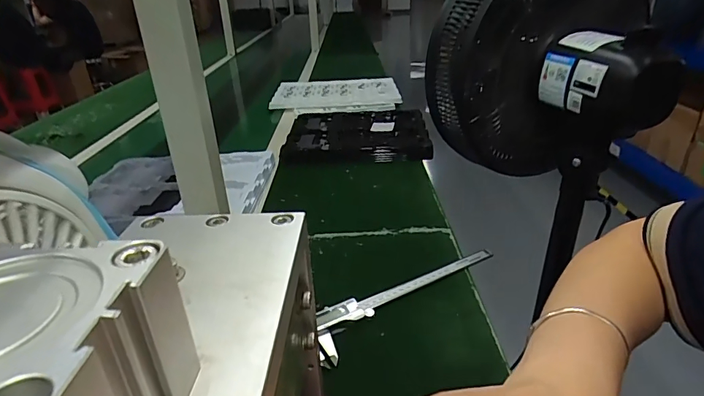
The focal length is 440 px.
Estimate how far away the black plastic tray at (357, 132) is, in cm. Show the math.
Opposite edges: (282, 148), (432, 141)
True span ≈ 36.2 cm
Span in pixels = √((432 − 282)² + (148 − 141)²) = 150 px
Distance from the camera = focal length × true span ÷ span in pixels = 440 × 36.2 ÷ 150 = 106.2 cm
